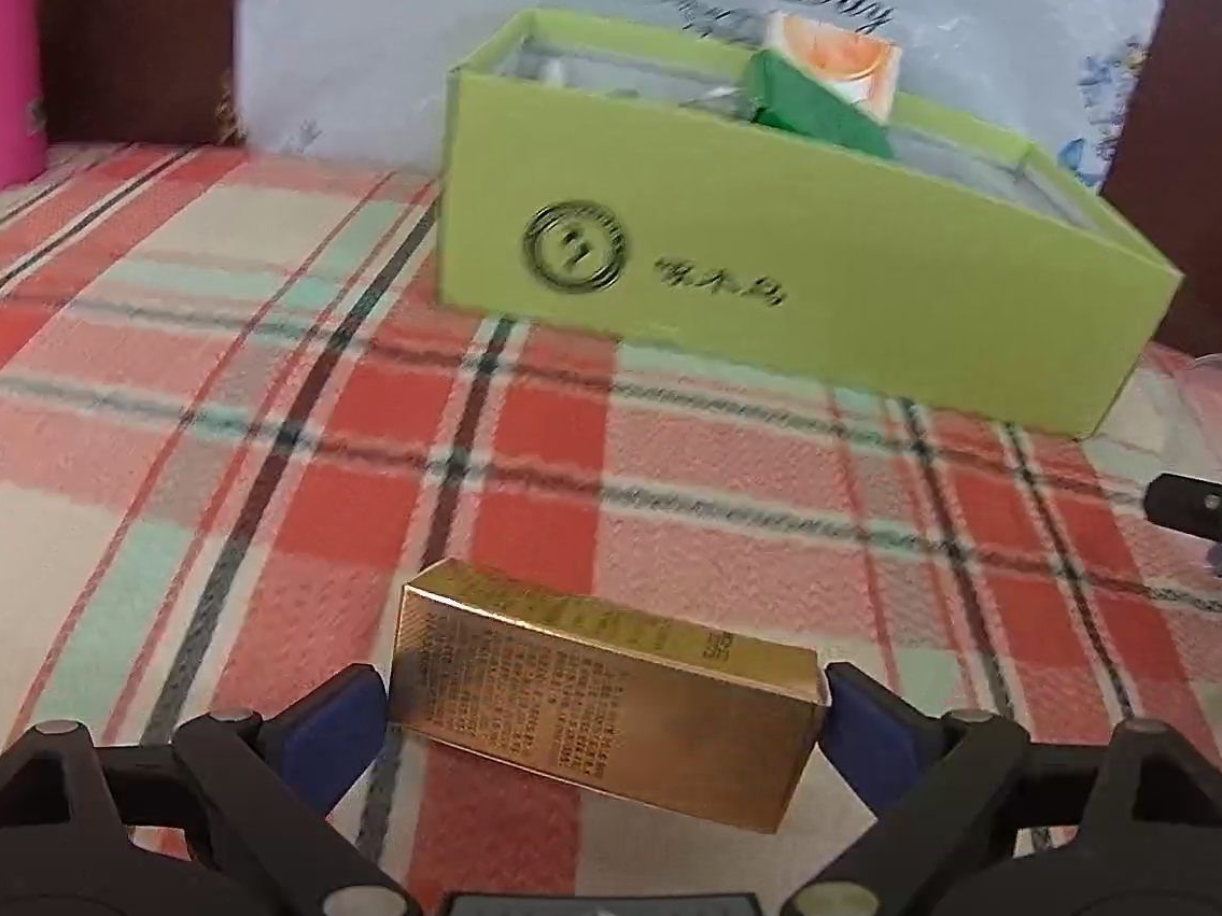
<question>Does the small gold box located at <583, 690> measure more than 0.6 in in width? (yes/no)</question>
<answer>yes</answer>
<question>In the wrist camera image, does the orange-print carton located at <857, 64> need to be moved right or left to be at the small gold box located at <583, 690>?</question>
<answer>left</answer>
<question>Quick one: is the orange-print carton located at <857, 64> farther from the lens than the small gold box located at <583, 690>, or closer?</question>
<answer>farther</answer>
